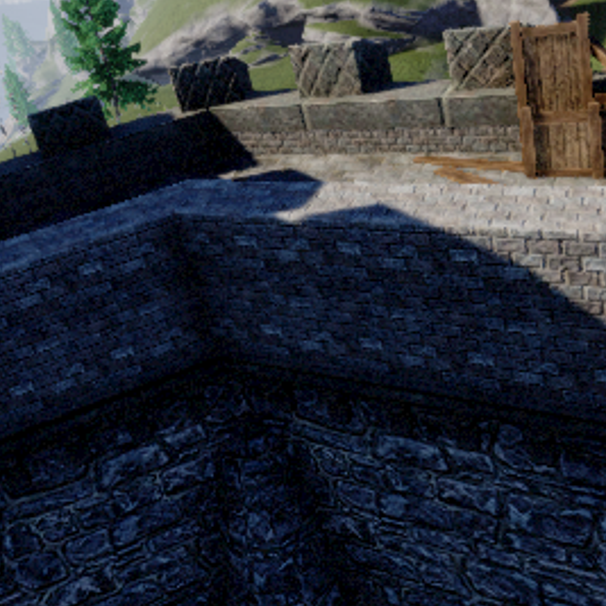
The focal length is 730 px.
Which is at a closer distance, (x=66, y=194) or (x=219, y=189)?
(x=219, y=189)

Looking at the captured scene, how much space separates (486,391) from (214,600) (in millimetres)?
7849

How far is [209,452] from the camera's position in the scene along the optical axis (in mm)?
13388

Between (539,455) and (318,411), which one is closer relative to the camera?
(539,455)

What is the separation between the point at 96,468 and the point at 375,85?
822 centimetres

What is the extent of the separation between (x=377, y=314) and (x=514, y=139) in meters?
4.18

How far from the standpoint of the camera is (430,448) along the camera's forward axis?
459 inches

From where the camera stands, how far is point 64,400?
1145cm

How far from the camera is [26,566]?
526 inches

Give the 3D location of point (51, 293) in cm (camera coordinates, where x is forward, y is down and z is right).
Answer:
(1053, -20, -362)

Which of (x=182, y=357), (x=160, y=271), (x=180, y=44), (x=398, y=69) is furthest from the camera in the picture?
(x=180, y=44)

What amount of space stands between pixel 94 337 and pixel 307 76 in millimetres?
5990

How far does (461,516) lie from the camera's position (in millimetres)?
12223

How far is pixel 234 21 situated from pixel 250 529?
214 ft

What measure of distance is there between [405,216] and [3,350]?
20.1 ft

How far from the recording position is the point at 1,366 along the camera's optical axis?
10.9 meters

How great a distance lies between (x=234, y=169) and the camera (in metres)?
14.0

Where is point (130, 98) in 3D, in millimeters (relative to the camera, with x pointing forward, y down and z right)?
(44840, -13209, -11177)

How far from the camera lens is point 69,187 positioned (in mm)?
14017

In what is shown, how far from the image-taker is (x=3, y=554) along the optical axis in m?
13.1

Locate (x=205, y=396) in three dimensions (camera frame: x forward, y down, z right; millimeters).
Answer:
(12794, 1420, -1656)

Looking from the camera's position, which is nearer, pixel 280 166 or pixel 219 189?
pixel 219 189

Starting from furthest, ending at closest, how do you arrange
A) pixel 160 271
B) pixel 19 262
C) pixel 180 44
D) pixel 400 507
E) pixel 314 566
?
pixel 180 44 > pixel 314 566 > pixel 400 507 > pixel 160 271 > pixel 19 262
